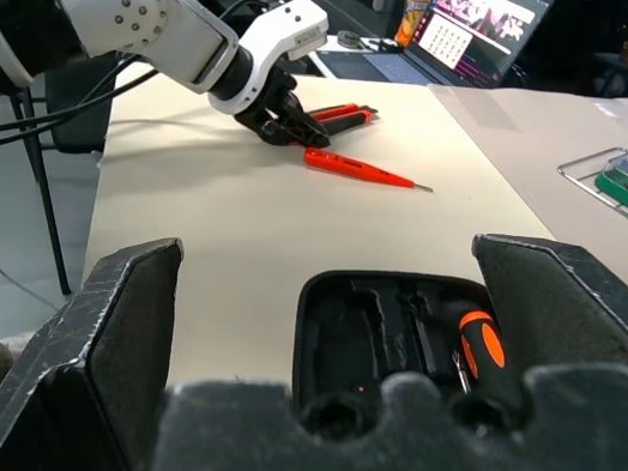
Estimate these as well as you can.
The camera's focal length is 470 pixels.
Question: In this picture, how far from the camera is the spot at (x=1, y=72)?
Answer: Estimated at 287 millimetres.

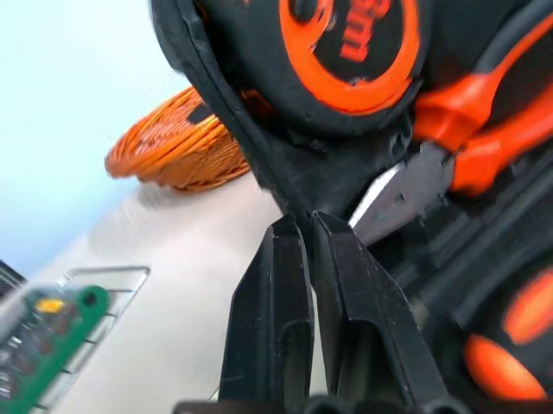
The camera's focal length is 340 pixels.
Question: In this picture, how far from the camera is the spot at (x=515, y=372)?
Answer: Estimated at 98 millimetres.

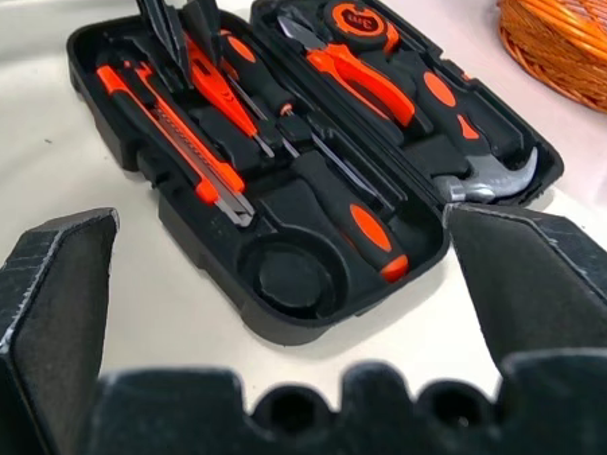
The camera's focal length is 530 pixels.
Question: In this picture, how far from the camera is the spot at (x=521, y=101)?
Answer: Estimated at 497 millimetres.

